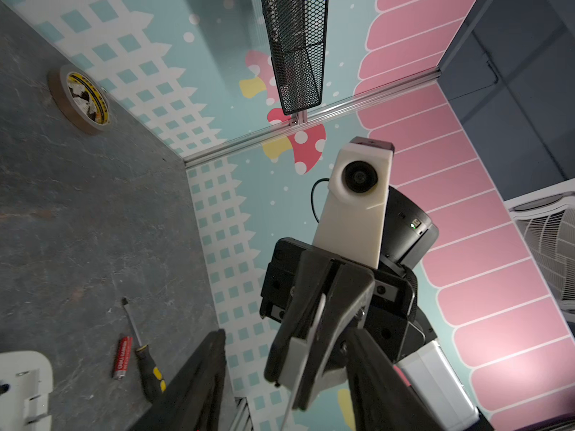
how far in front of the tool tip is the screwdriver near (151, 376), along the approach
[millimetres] 152 mm.
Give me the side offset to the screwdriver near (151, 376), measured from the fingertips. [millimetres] Left: 194 mm.
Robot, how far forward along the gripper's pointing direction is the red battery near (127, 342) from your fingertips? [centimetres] 16.3 cm.
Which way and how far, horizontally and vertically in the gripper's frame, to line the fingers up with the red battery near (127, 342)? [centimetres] Left: 21.9 cm, down: 22.4 cm.
